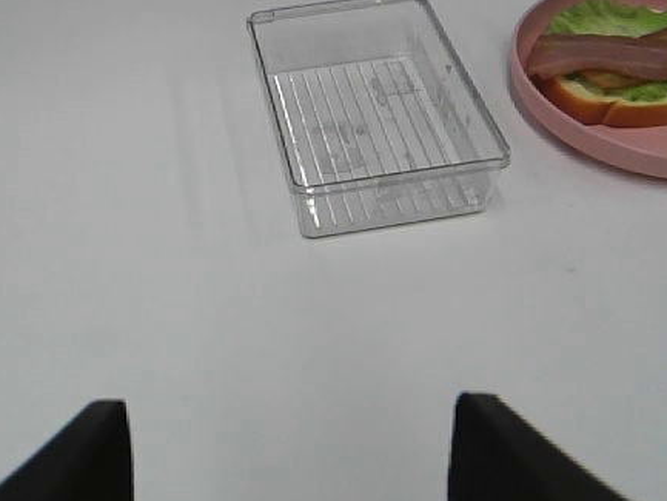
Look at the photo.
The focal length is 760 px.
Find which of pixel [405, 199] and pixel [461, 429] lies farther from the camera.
Pixel [405, 199]
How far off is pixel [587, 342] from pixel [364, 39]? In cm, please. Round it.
29 cm
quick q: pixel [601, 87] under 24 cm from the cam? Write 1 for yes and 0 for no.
0
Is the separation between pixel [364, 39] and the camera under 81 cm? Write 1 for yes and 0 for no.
1
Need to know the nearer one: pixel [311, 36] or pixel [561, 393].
Pixel [561, 393]
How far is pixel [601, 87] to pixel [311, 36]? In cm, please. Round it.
21 cm
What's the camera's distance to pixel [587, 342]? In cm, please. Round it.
43 cm
